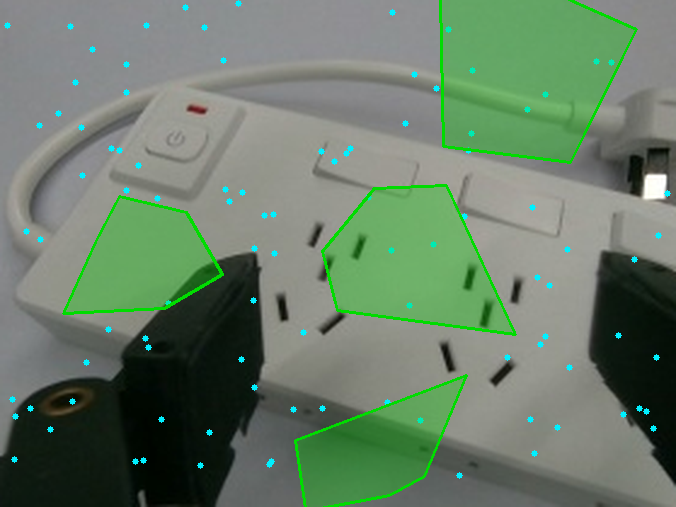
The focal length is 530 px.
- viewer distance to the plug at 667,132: 6.1 inches
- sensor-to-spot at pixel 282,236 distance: 5.9 inches
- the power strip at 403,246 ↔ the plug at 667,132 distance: 3.6 inches
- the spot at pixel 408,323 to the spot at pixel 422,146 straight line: 2.4 inches
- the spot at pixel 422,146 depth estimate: 6.5 inches
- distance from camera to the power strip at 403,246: 5.8 inches
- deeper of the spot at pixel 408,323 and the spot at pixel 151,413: the spot at pixel 408,323
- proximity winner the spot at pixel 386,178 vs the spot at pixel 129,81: the spot at pixel 386,178
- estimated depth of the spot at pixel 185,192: 6.1 inches
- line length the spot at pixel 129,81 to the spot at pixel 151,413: 7.3 inches
